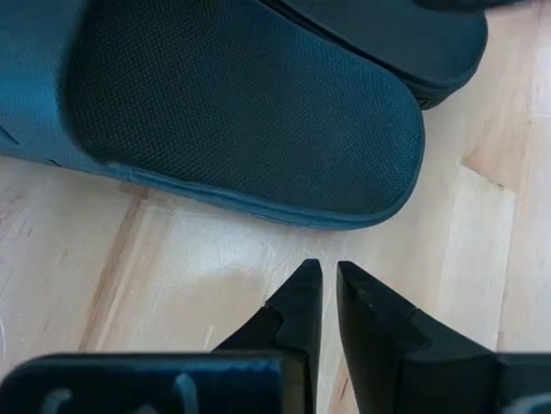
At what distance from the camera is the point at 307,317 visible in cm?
6.9

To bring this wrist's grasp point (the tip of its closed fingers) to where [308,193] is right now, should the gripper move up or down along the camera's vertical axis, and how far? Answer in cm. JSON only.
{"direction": "up", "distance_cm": 2.5}

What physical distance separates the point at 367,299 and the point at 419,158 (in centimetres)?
9.2

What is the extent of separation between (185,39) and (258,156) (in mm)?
48

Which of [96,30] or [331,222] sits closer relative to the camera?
[96,30]

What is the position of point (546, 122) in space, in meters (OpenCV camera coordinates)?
(0.173, -0.054, 0.226)

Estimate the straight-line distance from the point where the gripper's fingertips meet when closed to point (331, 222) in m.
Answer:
0.034

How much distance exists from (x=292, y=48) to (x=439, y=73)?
6.9 cm

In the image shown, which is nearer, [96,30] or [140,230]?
[96,30]

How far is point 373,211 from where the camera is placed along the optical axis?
0.143 metres

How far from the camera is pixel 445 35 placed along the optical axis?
0.171 m

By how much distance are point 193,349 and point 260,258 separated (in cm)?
4.3

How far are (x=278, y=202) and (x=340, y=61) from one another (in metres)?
0.066

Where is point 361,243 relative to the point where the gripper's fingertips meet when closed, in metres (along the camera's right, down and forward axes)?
(0.024, -0.003, 0.063)

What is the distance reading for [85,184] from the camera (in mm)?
142

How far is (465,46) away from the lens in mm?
172

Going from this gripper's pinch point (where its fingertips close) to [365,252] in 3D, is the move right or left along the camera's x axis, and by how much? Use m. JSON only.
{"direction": "right", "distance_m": 0.026}

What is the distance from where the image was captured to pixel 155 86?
0.125 metres

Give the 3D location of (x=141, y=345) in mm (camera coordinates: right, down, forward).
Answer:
(-49, 51, 138)

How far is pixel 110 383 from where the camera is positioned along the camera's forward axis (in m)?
0.036

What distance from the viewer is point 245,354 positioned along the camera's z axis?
0.035m

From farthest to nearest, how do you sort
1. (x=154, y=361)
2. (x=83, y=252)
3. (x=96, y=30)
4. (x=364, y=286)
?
1. (x=83, y=252)
2. (x=96, y=30)
3. (x=364, y=286)
4. (x=154, y=361)

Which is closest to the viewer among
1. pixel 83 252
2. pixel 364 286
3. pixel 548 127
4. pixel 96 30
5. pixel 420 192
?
pixel 364 286

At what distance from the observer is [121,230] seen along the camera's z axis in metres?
0.143

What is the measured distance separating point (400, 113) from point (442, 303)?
0.316 feet

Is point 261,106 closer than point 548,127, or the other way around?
point 261,106

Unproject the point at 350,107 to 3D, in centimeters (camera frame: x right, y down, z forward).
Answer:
(3.1, -4.1, 15.1)
